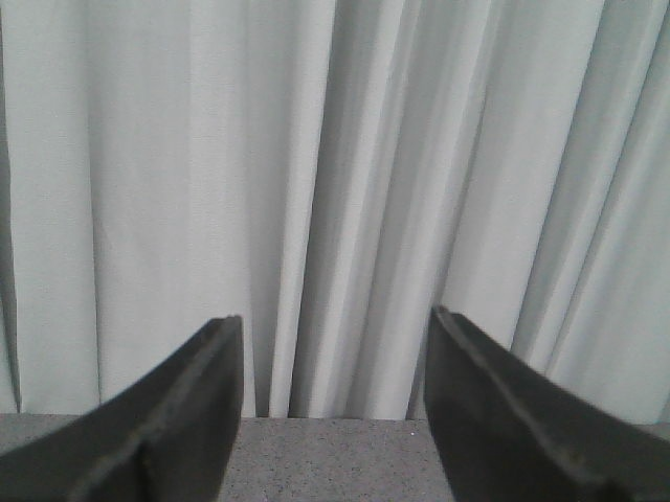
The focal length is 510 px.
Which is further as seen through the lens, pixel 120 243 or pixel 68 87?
pixel 120 243

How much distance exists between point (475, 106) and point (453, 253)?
0.684 ft

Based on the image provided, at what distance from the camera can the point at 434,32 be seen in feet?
1.98

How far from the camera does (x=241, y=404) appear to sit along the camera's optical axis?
11.2 cm

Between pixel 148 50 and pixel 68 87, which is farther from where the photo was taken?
pixel 148 50

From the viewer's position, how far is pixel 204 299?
2.023ft

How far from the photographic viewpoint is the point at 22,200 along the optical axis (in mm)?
528

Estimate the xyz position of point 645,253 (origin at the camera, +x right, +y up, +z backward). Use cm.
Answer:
(46.9, -3.9, -78.6)

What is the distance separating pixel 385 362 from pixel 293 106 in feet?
1.22

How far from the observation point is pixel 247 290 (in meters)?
0.64

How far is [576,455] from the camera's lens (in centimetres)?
6.4

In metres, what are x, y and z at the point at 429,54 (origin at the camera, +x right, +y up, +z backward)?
(0.111, 0.205, -0.612)

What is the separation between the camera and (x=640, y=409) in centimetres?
83.8

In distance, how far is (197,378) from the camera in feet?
0.28

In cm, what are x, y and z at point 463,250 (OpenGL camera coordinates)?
(17.8, -3.2, -71.7)

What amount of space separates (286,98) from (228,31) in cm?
10.0

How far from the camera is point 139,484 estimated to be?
6.7cm

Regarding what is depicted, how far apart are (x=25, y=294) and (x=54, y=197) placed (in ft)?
0.38

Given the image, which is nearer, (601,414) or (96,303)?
(601,414)

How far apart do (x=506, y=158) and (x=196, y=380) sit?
0.65m

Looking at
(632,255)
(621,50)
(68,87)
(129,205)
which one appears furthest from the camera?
(632,255)

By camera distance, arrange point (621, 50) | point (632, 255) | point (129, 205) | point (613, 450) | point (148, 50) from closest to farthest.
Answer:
point (613, 450) < point (148, 50) < point (129, 205) < point (621, 50) < point (632, 255)

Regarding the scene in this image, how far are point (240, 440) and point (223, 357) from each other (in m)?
0.59
